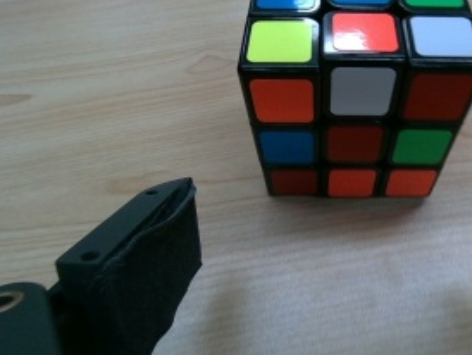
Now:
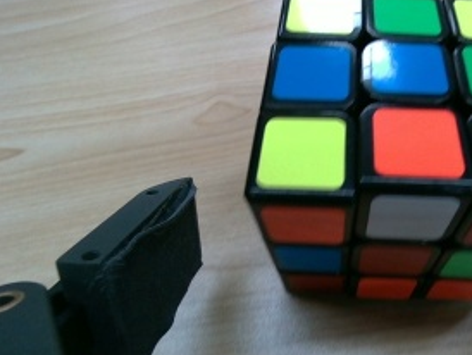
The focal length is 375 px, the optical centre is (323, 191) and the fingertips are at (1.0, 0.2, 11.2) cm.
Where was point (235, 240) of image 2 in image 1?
[225, 160]
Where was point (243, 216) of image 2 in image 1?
[232, 141]
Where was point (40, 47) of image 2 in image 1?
[40, 12]
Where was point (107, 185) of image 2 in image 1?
[110, 121]
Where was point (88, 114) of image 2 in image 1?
[89, 66]
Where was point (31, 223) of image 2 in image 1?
[44, 152]
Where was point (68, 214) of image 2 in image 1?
[76, 145]
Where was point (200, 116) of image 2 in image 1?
[191, 66]
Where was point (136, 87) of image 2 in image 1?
[132, 44]
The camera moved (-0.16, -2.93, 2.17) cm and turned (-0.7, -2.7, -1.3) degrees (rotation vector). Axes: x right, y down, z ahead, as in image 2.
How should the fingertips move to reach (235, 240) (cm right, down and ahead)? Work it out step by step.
Same point in image 1: (225, 160)
Lens distortion: small
With the camera's turn undone = (225, 160) rotated by (0.7, 2.7, 1.3) degrees = (244, 154)
Parallax in y = 154 - 240 = -86 px
Pixels from centre = 154 - 191 = -37 px
Depth = (focal length · move down - pixels from centre · move ahead) / parallax = (375 · (-2.93) - (-37) · 2.17) / (-86) = (-1098.75 - (-80.29)) / (-86) = -1018.46 / (-86) = 11.8 cm
Right of the camera = (x - centre x) · depth / focal length = (235 - 323) · 11.8 / 375 = -2.8 cm
Down from the camera = (y - centre y) · depth / focal length = (240 - 191) · 11.8 / 375 = 1.5 cm
Offset = (right, down, depth) - fingertips = (-2.8, 1.5, 11.8) - (1.0, 0.2, 11.2) = (-3.8, 1.3, 0.6) cm
Between the fingers? maybe
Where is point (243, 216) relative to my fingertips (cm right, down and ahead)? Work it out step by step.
Same point in image 1: (232, 141)
Lens distortion: small
With the camera's turn undone = (232, 141) rotated by (0.7, 2.7, 1.3) degrees = (252, 135)
Parallax in y = 135 - 216 = -81 px
Pixels from centre = 135 - 191 = -56 px
Depth = (focal length · move down - pixels from centre · move ahead) / parallax = (375 · (-2.93) - (-56) · 2.17) / (-81) = (-1098.75 - (-121.52)) / (-81) = -977.23 / (-81) = 12.1 cm
Right of the camera = (x - centre x) · depth / focal length = (243 - 323) · 12.1 / 375 = -2.6 cm
Down from the camera = (y - centre y) · depth / focal length = (216 - 191) · 12.1 / 375 = 0.8 cm
Offset = (right, down, depth) - fingertips = (-2.6, 0.8, 12.1) - (1.0, 0.2, 11.2) = (-3.6, 0.6, 0.9) cm
Between the fingers? maybe
